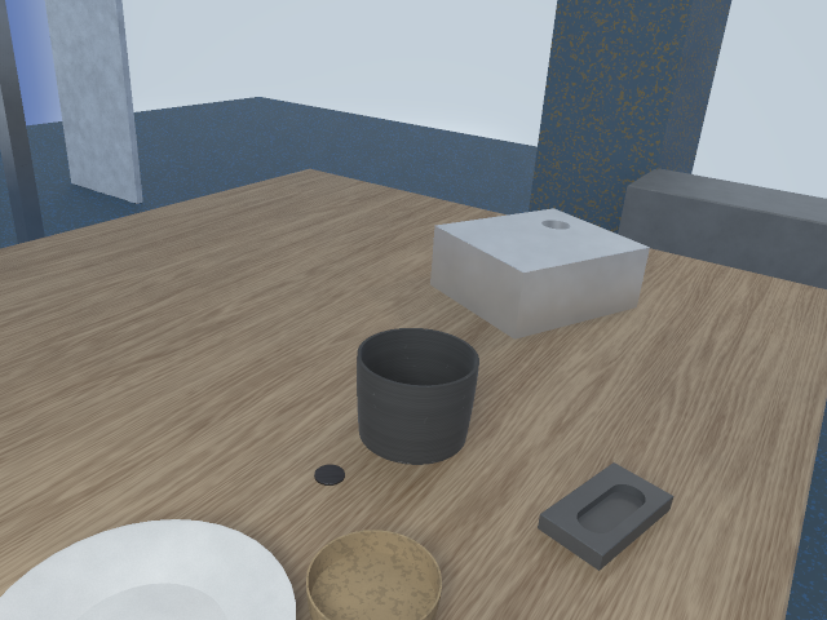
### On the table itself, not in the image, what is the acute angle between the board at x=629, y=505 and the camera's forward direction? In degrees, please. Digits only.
45

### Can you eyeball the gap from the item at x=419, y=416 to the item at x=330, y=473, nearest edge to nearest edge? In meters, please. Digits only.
0.029

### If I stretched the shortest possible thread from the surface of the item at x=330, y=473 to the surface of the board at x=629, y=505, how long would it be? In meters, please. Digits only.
0.128

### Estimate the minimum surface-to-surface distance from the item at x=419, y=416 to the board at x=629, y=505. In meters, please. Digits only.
0.082

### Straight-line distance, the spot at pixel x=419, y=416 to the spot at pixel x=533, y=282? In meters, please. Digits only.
0.234

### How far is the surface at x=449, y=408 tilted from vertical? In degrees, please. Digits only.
2

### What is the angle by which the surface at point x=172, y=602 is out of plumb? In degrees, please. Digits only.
90

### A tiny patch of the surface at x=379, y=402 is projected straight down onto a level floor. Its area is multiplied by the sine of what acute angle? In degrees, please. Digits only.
2

